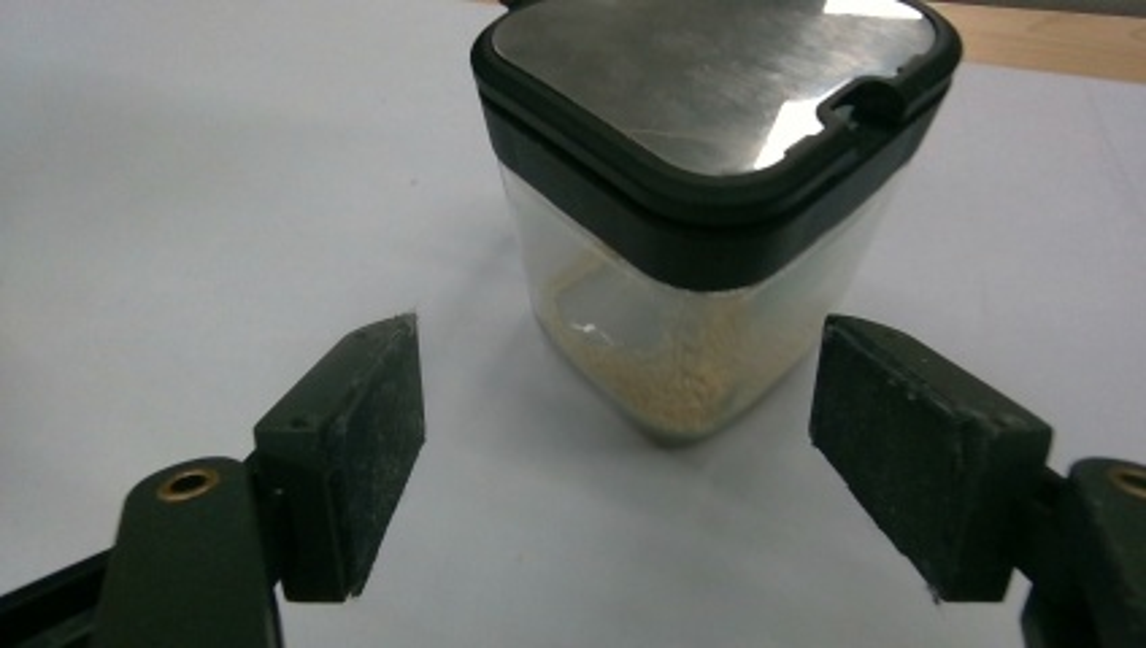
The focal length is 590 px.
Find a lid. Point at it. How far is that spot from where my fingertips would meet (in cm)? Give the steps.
Where the fingertips would meet: pixel (618, 357), depth ≈ 11.2 cm
Lid: pixel (682, 90), depth ≈ 10.1 cm
Forward = object depth - fingertip depth = 10.1 - 11.2 = -1.1 cm
Right of the fingertips ≈ 1.0 cm
Down from the fingertips ≈ -4.7 cm
Distance = √(forward² + right² + down²) = √((-1.1)² + 1.0² + (-4.7)²) = 4.9 cm
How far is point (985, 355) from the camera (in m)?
0.160
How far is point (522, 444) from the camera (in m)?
0.159
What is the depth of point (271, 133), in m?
0.251
